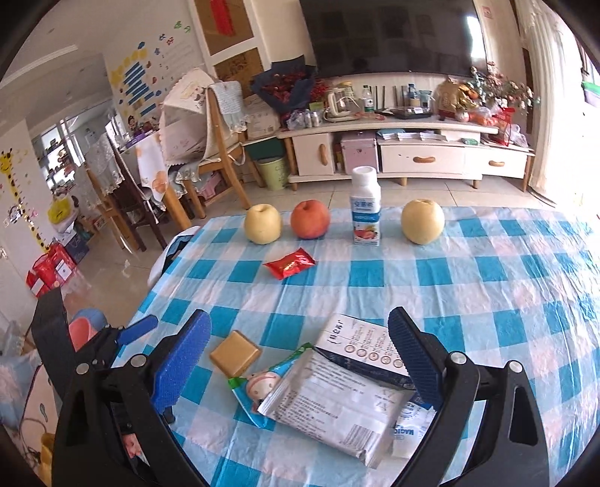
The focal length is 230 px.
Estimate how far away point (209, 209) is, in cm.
177.0
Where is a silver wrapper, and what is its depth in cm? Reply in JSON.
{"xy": [338, 405], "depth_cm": 19.6}
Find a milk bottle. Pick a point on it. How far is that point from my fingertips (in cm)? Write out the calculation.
Where the fingertips would meet: at (303, 311), depth ≈ 12.9 cm
Milk bottle: at (366, 210), depth ≈ 35.8 cm
Forward = object depth - fingertip depth = 35.8 - 12.9 = 22.9 cm
Right of the fingertips ≈ 10.2 cm
Down from the fingertips ≈ -9.7 cm
Total distance = √(forward² + right² + down²) = √(22.9² + 10.2² + (-9.7)²) = 26.9 cm
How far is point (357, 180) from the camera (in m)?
0.34
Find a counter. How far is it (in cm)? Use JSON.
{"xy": [488, 270], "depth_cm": 28.7}
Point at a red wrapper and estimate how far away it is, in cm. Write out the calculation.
Pixel: (290, 264)
Opposite edges: (270, 273), (310, 255)
Size in pixels = √((310 - 270)² + (273 - 255)²) = 44 px
True size ≈ 7.7 cm
Depth = focal length · true size / size in pixels = 230 · 7.7 / 44 = 40.2 cm
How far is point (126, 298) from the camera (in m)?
1.19
